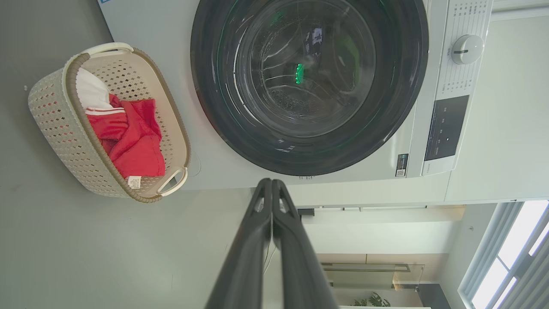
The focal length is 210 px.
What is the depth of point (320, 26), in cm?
41.0
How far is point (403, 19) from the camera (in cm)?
34.9
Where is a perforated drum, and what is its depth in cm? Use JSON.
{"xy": [296, 103], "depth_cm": 49.0}
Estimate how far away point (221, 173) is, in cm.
60.0
